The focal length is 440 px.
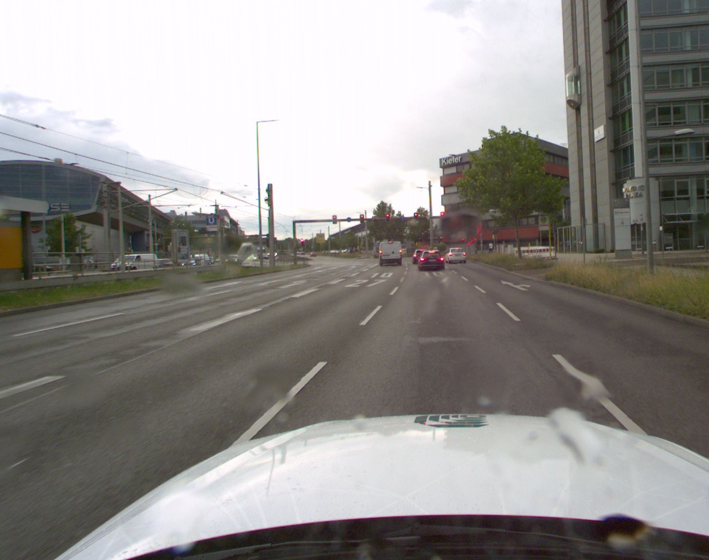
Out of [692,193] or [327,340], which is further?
[692,193]

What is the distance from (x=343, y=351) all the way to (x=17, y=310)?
1085 centimetres

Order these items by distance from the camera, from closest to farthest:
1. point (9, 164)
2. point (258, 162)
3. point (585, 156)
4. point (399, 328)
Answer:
point (399, 328) → point (258, 162) → point (585, 156) → point (9, 164)

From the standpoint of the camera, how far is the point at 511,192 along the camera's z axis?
27.8 metres

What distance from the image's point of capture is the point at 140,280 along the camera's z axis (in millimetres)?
21947

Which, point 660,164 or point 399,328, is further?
point 660,164

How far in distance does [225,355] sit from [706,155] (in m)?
45.0

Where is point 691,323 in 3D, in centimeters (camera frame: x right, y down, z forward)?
(646, 88, 743)

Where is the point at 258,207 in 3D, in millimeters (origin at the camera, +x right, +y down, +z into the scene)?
(-6754, -5386, 34656)

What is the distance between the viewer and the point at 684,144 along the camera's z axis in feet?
114

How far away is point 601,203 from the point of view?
136 feet

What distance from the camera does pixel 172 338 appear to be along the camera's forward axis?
8.79 metres

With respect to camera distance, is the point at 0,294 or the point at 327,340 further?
the point at 0,294

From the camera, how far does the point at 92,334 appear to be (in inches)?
383

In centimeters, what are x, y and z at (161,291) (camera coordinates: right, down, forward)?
(-742, 36, 1970)

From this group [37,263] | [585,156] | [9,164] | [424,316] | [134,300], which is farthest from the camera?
[9,164]

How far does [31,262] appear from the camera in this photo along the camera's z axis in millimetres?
17663

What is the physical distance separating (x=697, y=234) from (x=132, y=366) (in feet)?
149

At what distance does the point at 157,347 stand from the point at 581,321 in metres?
7.69

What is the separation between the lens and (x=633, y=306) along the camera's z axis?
9960 millimetres

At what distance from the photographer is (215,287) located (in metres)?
21.0

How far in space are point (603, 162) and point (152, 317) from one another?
43500 mm

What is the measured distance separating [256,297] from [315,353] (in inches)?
358
